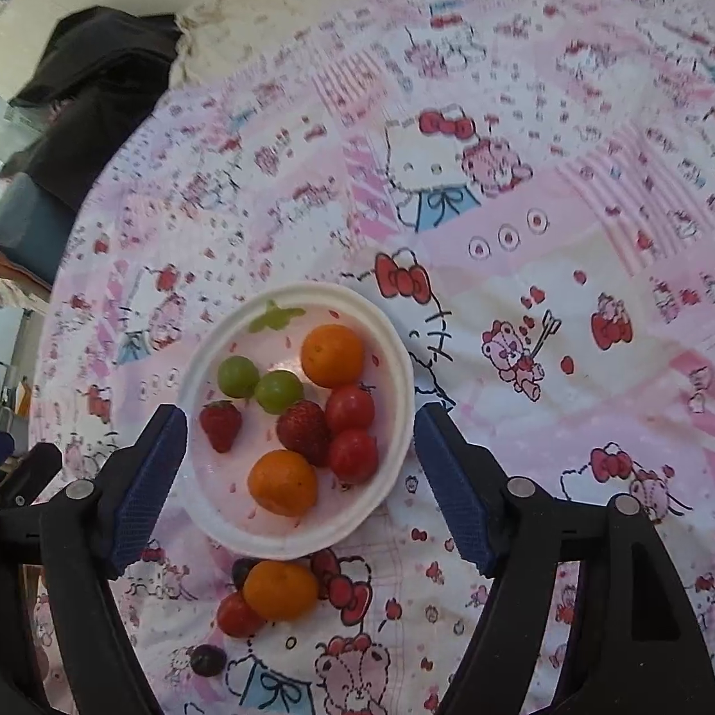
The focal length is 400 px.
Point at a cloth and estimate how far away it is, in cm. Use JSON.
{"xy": [617, 322], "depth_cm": 16.5}
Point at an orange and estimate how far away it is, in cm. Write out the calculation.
Pixel: (332, 351)
Opposite edges: (300, 356), (364, 356)
Apparent size = 364 − 300 = 64 px
Physical size ≈ 4.1 cm
Distance from the camera = focal length × physical size / apparent size = 400 × 4.1 / 64 = 25.6 cm
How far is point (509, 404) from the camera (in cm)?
19.3
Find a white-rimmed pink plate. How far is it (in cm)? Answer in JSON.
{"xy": [267, 330], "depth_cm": 31.6}
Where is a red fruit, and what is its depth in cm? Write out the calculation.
Pixel: (349, 406)
Opposite edges: (326, 412), (373, 404)
Apparent size = √((373 − 326)² + (412 − 404)²) = 48 px
Physical size ≈ 3.0 cm
Distance from the camera = focal length × physical size / apparent size = 400 × 3.0 / 48 = 25.0 cm
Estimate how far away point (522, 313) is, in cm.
20.3
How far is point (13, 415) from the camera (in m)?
1.26
